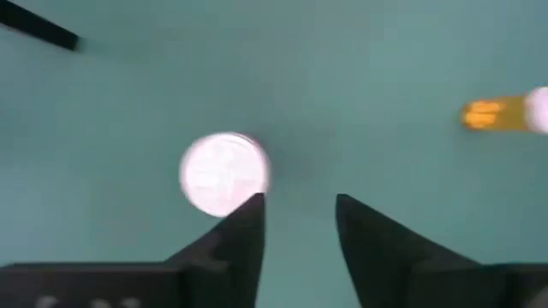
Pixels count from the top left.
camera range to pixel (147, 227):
20.6 centimetres.
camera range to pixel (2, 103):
19.1 centimetres.
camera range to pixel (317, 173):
21.1 centimetres.
